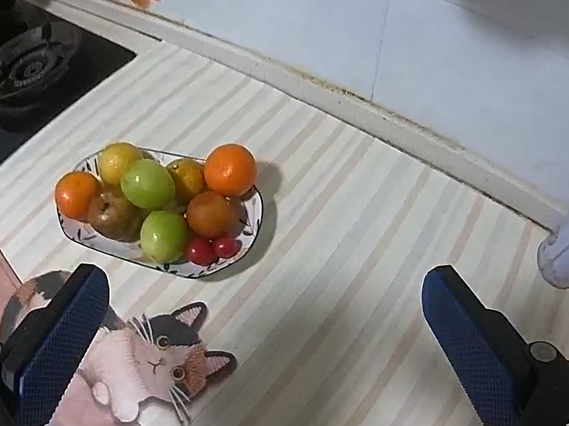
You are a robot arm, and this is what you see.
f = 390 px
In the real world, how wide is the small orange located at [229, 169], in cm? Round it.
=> 6
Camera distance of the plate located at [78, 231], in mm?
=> 455
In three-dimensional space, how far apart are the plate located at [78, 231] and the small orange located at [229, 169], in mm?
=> 215
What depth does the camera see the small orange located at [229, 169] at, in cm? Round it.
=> 44
